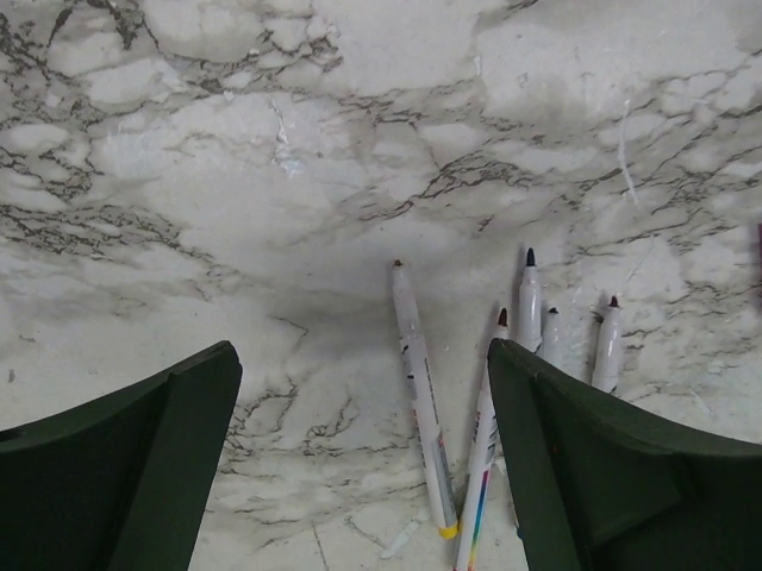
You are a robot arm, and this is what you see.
(1) which way from the gripper is the pen near 411,336 in the image, left or right?
Solution: right
(2) Is the yellow cap near 448,532 to the right or left of the gripper in the image?
Solution: right
(3) With respect to the pen near 411,336, does the yellow cap near 448,532 appear down or up in the frame?
Solution: down
